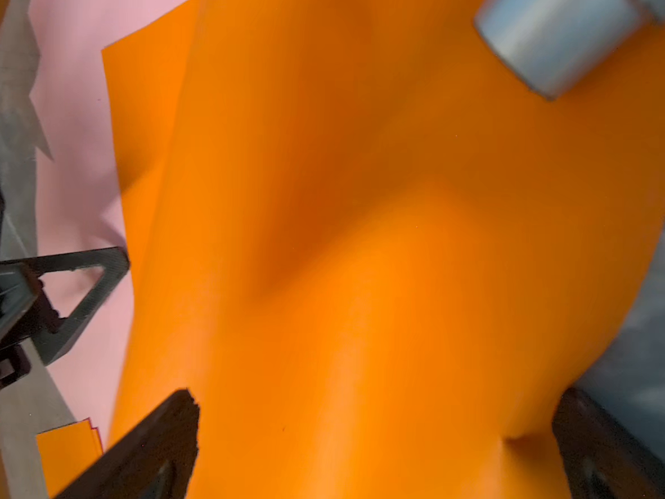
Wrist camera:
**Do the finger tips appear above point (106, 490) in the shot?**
Yes.

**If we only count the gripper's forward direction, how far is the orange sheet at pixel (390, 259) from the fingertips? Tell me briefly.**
1.4 inches ahead.

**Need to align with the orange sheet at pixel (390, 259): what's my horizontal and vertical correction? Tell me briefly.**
I'd say 0.1 inches right and 0.7 inches up.

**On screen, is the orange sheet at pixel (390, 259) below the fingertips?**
No.

